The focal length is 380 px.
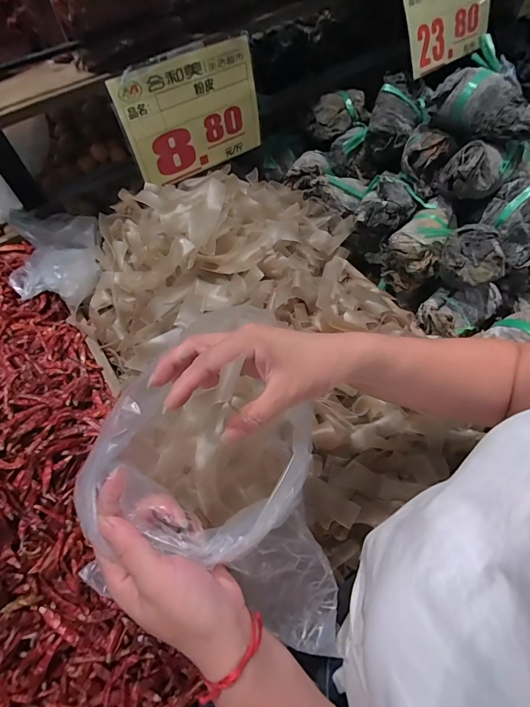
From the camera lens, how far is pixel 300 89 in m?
0.91

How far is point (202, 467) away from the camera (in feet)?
1.09

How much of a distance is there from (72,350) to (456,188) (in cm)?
57.8

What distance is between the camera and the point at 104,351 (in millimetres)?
551

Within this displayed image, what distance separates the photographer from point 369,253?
0.62m

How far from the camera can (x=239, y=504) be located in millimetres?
333

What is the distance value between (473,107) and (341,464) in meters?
0.48

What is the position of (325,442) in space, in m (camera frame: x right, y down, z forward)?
(0.071, 0.103, 0.446)

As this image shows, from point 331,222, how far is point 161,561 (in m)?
0.52

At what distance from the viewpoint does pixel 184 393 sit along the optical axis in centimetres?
26.1

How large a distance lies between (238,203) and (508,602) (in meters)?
0.49

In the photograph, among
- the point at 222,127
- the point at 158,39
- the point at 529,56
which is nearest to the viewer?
the point at 158,39

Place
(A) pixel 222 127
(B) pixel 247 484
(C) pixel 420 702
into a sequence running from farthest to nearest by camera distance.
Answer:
(A) pixel 222 127 → (B) pixel 247 484 → (C) pixel 420 702

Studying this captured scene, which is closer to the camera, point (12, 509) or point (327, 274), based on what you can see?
point (12, 509)

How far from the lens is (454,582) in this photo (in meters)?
0.20

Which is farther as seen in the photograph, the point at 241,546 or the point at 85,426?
the point at 85,426

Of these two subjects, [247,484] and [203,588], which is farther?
[247,484]

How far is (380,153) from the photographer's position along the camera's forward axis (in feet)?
1.96

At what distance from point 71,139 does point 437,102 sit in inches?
24.75

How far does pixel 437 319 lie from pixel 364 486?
0.24 metres

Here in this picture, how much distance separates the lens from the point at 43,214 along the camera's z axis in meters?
0.63

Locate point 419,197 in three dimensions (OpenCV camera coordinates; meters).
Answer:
(0.224, -0.226, 0.554)

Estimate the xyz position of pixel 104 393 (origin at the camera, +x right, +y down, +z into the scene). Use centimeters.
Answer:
(-22.4, 5.6, 53.3)
